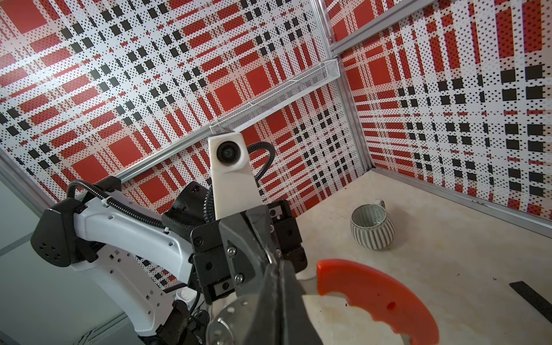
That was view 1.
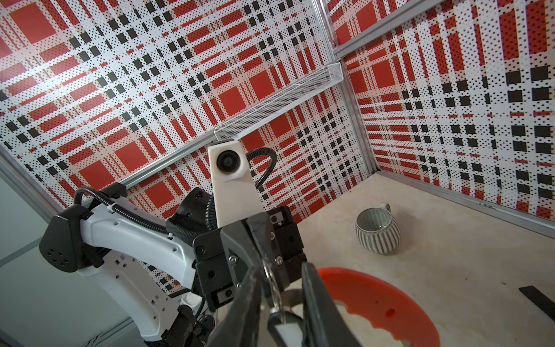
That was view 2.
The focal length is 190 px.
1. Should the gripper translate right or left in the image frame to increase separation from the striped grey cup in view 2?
left
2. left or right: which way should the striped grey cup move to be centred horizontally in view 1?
left
